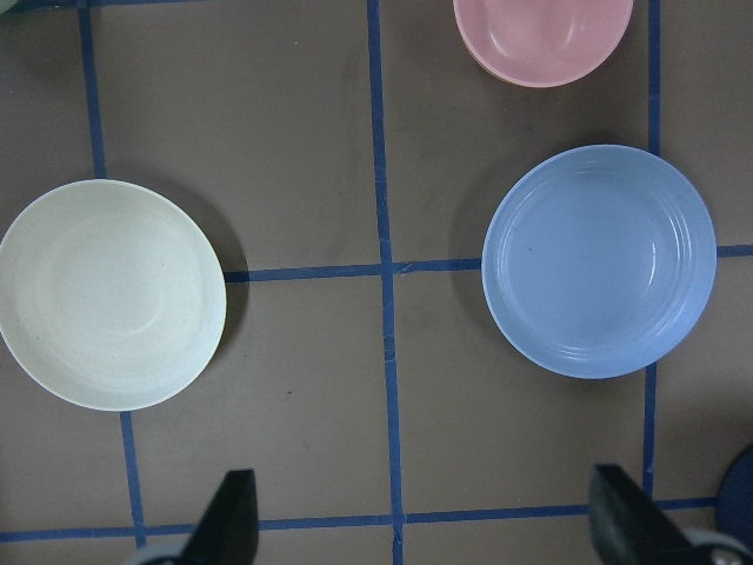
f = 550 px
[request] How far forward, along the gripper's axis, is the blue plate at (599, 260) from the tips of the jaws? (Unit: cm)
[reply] 33.4 cm
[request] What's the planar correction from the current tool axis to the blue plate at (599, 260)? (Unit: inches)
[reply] right 7.1 in, then up 1.8 in
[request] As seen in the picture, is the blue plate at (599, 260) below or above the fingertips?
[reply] above
